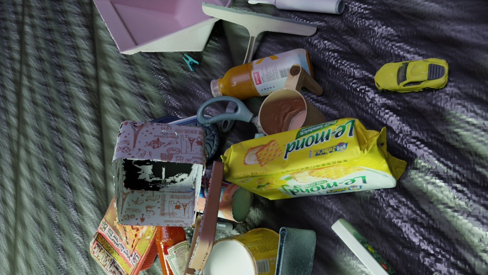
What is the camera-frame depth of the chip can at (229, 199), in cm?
68.4
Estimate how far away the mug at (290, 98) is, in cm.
58.5
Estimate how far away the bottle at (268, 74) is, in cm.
64.7
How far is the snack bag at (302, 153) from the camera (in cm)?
52.4
